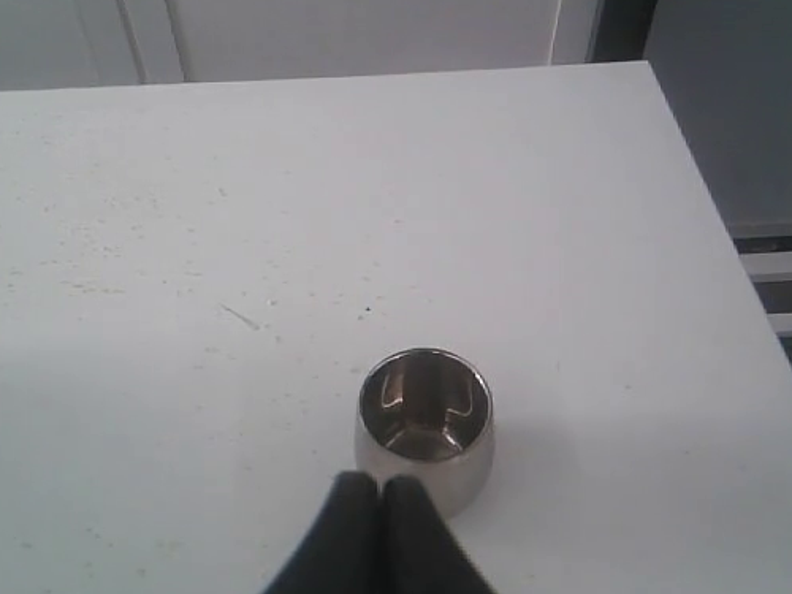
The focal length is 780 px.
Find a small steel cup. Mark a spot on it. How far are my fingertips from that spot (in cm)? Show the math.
Where the fingertips would meet: pixel (376, 531), depth ≈ 12.0 cm
Small steel cup: pixel (425, 411), depth ≈ 43.5 cm
Forward = object depth - fingertip depth = 43.5 - 12.0 = 31.5 cm
Right of the fingertips ≈ 2.6 cm
Down from the fingertips ≈ 1.7 cm
Straight-line distance = √(forward² + right² + down²) = √(31.5² + 2.6² + 1.7²) = 31.7 cm
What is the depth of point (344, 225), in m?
0.574
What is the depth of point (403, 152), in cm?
62.4
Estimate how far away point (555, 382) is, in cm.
47.9
